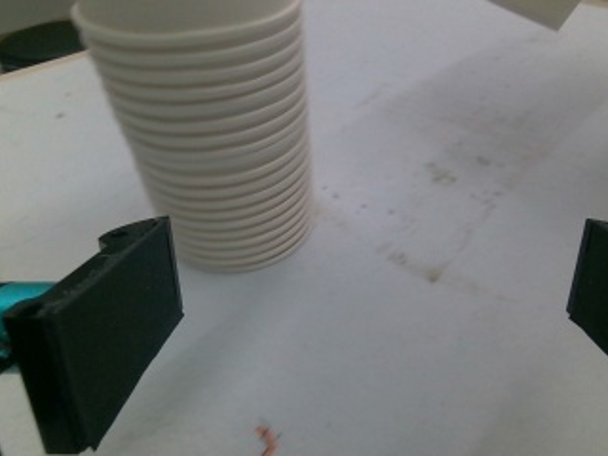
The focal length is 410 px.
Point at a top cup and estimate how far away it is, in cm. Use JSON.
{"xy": [170, 23], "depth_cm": 11.2}
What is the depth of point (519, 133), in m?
0.267
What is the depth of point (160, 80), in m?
0.124
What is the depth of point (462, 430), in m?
0.133
